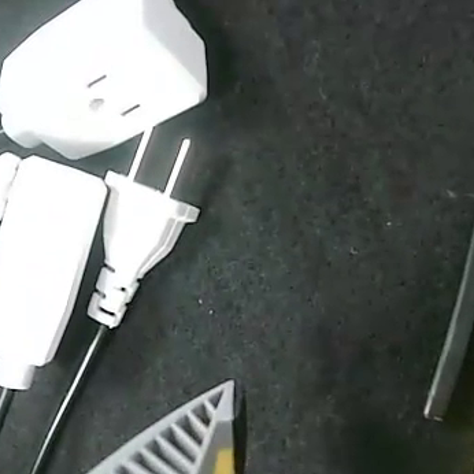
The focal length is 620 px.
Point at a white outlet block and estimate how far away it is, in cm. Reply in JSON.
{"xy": [102, 69], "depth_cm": 15.4}
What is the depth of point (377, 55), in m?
0.155
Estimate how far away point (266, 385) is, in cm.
15.5
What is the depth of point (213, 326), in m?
0.163
